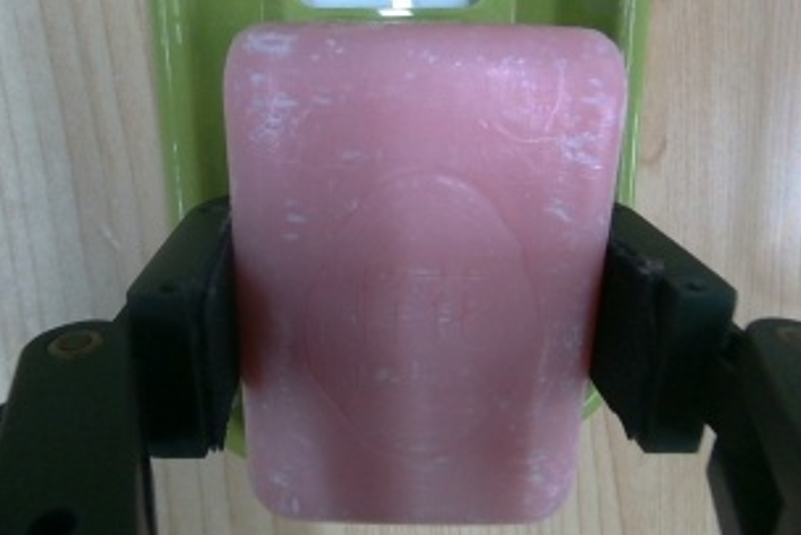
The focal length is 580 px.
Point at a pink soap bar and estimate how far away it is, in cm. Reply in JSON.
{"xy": [422, 135], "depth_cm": 5.8}
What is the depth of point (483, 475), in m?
0.069
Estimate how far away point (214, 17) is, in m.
0.104
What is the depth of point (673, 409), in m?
0.069
